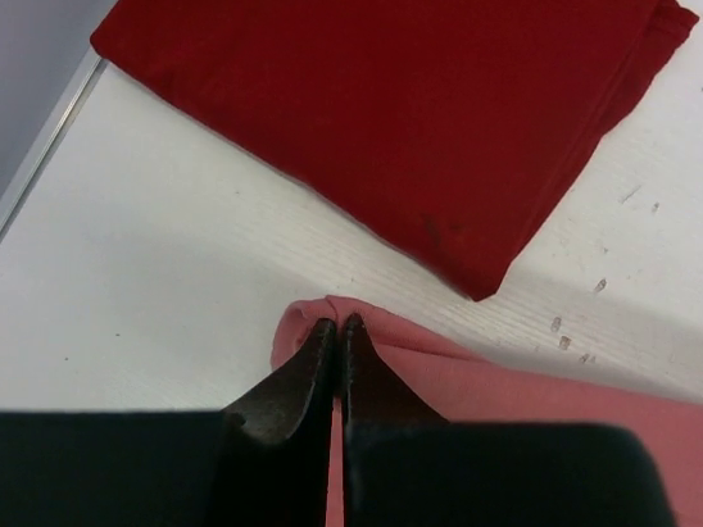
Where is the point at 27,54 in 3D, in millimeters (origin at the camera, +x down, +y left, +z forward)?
(-121, 188, 293)

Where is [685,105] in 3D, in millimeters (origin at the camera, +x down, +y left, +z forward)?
(-90, -190, 277)

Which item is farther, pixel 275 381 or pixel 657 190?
pixel 657 190

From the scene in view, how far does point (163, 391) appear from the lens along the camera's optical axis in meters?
0.276

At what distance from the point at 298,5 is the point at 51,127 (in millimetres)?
160

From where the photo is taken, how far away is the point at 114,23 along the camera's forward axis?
0.858 feet

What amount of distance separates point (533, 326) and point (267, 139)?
17.5 centimetres

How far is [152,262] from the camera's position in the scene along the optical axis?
28.2 centimetres

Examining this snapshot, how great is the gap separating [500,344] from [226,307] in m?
0.152

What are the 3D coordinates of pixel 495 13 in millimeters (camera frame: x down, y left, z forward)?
(-131, -75, 258)

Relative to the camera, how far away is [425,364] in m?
0.246

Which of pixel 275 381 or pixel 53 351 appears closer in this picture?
pixel 275 381

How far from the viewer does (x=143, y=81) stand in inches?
10.72

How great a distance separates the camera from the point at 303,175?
265 mm

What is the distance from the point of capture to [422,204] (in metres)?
0.252

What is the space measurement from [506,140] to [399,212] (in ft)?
0.219

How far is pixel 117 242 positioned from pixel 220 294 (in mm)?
66

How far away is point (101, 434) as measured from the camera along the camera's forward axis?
3.4cm

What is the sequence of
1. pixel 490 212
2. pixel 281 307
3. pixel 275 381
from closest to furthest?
pixel 275 381
pixel 490 212
pixel 281 307

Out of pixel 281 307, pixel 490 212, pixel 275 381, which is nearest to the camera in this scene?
pixel 275 381

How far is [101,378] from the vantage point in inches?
10.92

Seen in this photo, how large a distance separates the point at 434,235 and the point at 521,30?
0.385 ft
